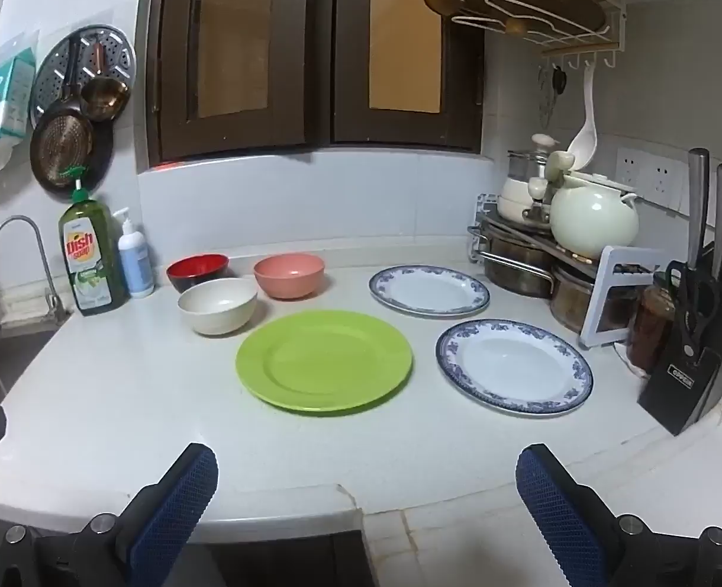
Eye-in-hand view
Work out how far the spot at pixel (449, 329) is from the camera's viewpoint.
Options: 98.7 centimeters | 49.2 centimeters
49.2 centimeters
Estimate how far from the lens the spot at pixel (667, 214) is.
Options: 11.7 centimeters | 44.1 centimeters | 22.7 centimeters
44.1 centimeters
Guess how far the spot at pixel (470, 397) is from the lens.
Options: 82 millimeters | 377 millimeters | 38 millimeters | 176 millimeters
377 millimeters
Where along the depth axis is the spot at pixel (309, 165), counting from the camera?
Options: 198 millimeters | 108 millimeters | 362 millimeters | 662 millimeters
662 millimeters
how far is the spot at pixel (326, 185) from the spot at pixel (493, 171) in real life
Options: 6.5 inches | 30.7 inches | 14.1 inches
14.1 inches
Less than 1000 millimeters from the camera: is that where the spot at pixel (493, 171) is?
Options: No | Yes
Yes
